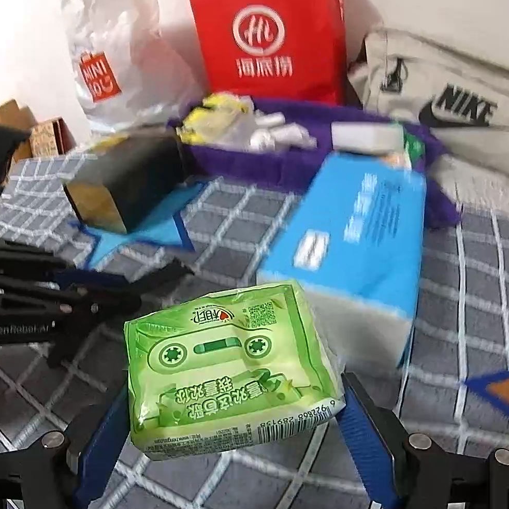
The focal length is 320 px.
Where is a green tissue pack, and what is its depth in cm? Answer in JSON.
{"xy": [228, 369], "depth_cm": 10.2}
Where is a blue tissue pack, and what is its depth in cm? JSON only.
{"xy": [352, 243], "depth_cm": 16.8}
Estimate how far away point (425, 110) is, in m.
0.328
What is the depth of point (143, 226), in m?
0.308
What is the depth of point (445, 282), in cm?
20.9
